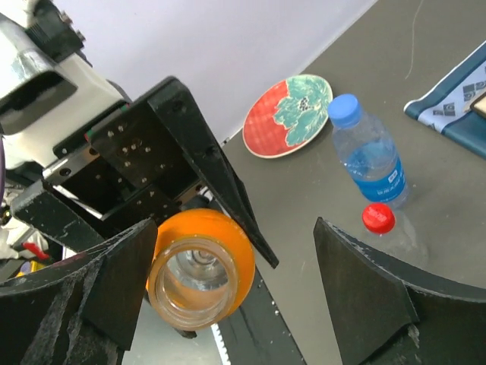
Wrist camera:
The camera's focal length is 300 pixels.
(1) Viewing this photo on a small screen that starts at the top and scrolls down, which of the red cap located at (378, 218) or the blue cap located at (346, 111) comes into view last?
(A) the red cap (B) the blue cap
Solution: (A) the red cap
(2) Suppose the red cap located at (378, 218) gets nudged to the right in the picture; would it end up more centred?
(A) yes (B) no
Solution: (B) no
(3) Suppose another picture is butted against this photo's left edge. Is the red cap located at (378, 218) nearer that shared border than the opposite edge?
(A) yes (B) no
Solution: (B) no
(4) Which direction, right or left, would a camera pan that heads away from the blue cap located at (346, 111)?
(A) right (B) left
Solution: (B) left
